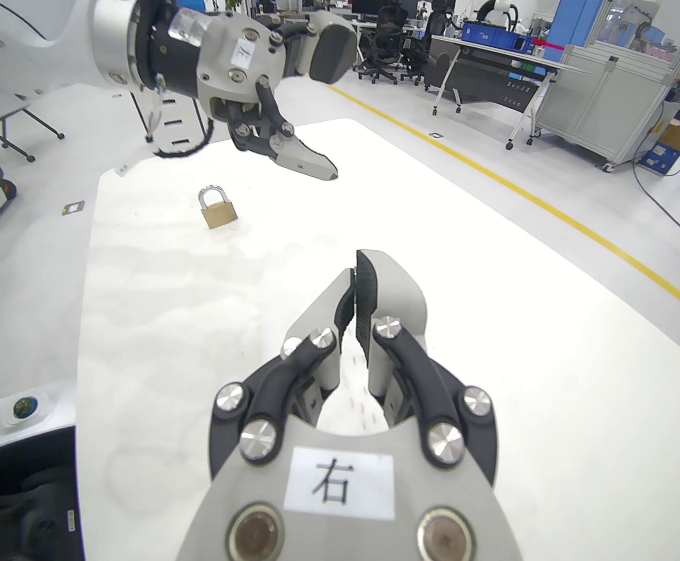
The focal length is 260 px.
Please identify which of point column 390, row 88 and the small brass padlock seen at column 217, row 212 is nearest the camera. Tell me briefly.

the small brass padlock seen at column 217, row 212

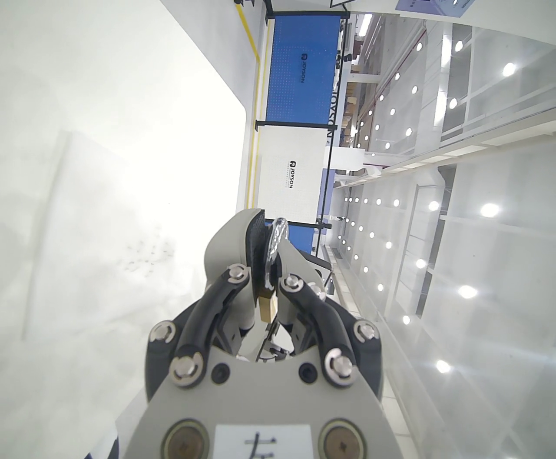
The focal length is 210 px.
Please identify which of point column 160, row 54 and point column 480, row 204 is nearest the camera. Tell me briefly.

point column 160, row 54

